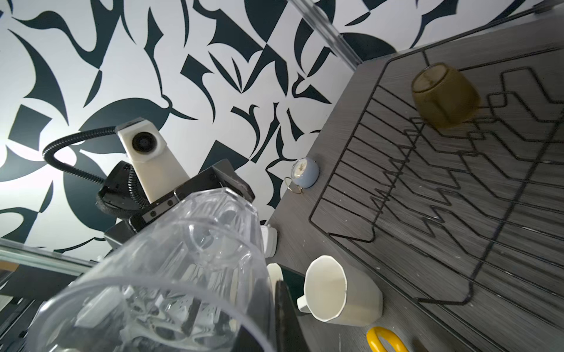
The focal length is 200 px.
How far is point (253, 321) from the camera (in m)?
0.07
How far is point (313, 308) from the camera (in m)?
0.30
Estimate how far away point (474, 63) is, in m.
0.36
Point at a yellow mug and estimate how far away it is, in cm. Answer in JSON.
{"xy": [445, 94], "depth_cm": 29.8}
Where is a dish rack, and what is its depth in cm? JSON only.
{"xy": [441, 206], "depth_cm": 30.9}
